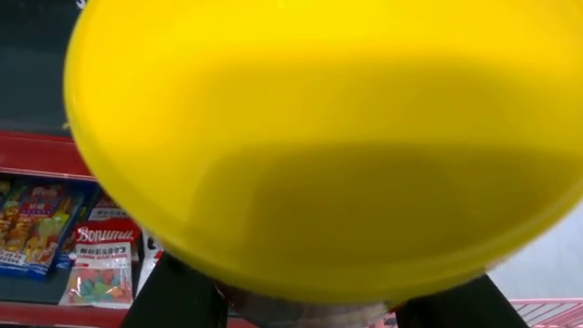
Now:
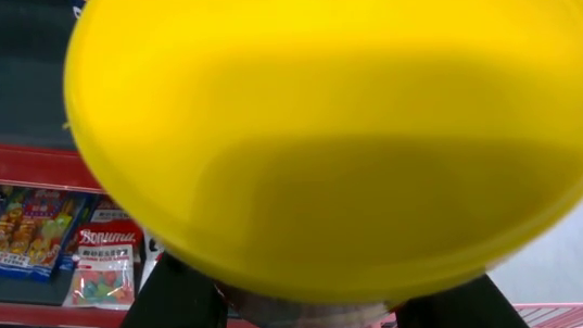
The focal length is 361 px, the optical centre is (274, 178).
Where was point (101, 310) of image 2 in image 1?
[98, 308]
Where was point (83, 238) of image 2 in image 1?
[80, 236]
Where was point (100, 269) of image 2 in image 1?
[97, 268]
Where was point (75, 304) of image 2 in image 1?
[72, 303]
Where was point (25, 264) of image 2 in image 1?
[21, 262]
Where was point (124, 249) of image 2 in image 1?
[122, 247]
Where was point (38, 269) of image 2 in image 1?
[34, 267]
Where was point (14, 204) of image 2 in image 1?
[11, 202]
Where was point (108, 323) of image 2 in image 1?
[105, 322]
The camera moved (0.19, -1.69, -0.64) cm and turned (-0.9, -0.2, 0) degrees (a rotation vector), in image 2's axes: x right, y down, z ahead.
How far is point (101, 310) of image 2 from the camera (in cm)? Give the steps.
In image 1: (98, 308)
Lens distortion: small
With the camera's turn undone = (98, 308) rotated by (0.9, 0.2, 0) degrees = (101, 301)
Shift in y = 301 - 310 = -9 px, too small to triangulate
Estimated depth ≈ 65.2 cm
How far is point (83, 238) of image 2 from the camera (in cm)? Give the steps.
In image 1: (80, 236)
Lens distortion: small
With the camera's turn undone = (80, 236) rotated by (0.9, 0.2, 0) degrees = (82, 230)
Shift in y = 230 - 238 = -8 px, too small to triangulate
Estimated depth ≈ 70.5 cm
